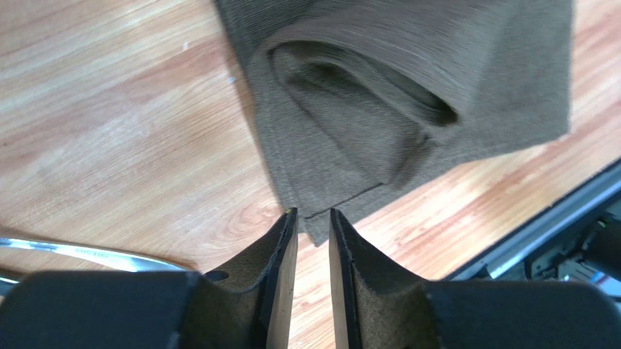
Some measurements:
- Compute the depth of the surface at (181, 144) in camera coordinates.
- That's 17.3 cm.
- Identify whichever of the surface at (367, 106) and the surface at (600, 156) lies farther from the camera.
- My answer is the surface at (600, 156).
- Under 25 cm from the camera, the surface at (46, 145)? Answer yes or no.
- Yes.
